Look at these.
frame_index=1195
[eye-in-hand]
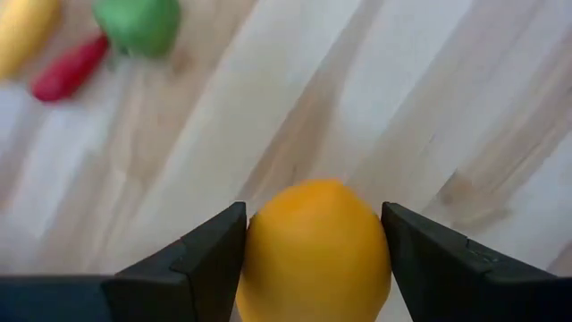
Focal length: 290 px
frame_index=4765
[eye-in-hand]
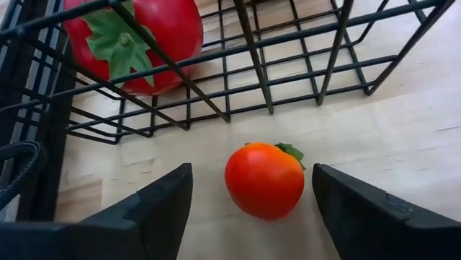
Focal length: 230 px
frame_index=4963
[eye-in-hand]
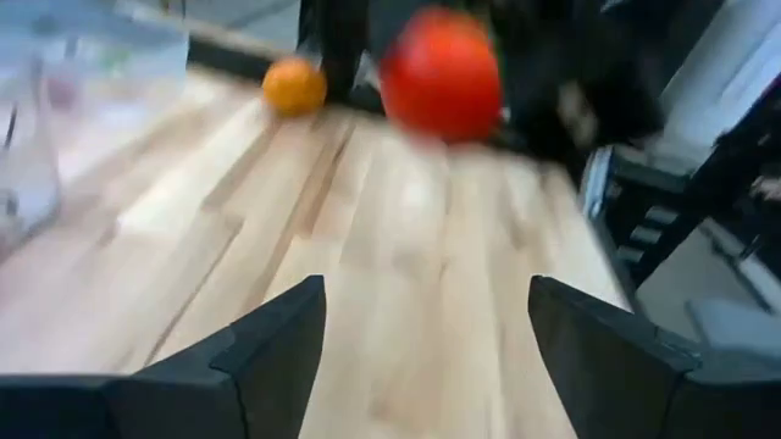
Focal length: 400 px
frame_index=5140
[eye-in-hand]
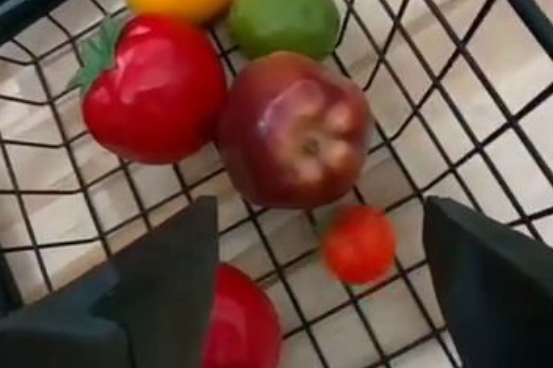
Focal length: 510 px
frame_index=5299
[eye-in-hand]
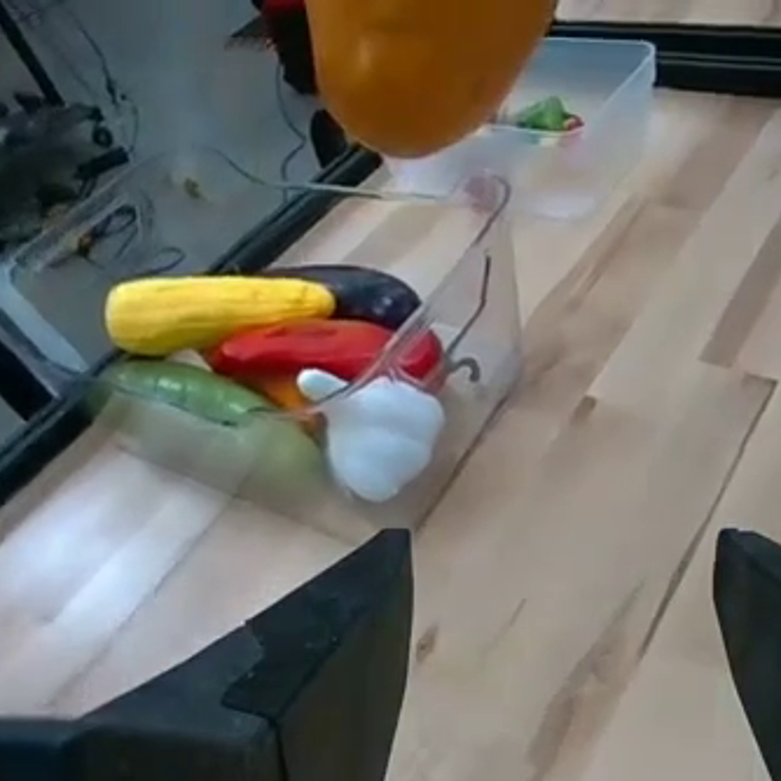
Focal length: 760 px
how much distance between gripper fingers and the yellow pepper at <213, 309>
34.6 centimeters away.
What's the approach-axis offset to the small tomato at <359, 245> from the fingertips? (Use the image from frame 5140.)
The small tomato at <359, 245>: 8.9 centimeters.
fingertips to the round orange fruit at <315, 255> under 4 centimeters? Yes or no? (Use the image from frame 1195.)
Yes
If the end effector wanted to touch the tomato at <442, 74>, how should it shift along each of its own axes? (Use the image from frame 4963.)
Should be 0.2 centimeters right, 5.7 centimeters up and 1.2 centimeters forward.
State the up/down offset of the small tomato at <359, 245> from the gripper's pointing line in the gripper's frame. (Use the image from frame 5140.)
Should be 6.4 centimeters down.
